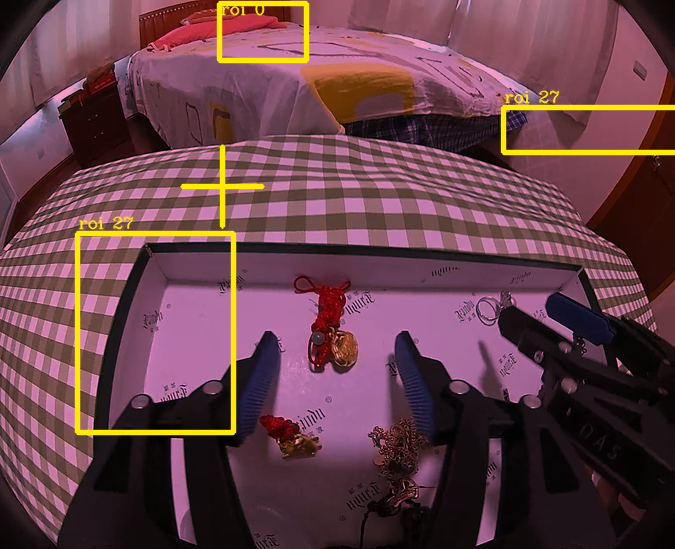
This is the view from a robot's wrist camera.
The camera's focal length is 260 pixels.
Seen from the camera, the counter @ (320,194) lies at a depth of 20 cm.
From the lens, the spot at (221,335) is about 13 cm away.
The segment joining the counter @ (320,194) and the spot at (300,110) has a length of 15 cm.
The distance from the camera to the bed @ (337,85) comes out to 26 cm.
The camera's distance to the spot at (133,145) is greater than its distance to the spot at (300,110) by 88 cm.
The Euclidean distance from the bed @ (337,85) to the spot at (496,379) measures 34 cm.
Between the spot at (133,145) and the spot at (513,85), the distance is 231 cm.
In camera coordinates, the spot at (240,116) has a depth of 35 cm.
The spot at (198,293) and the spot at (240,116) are 34 cm apart.
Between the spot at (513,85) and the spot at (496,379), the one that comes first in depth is the spot at (496,379).
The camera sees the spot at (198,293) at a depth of 14 cm.
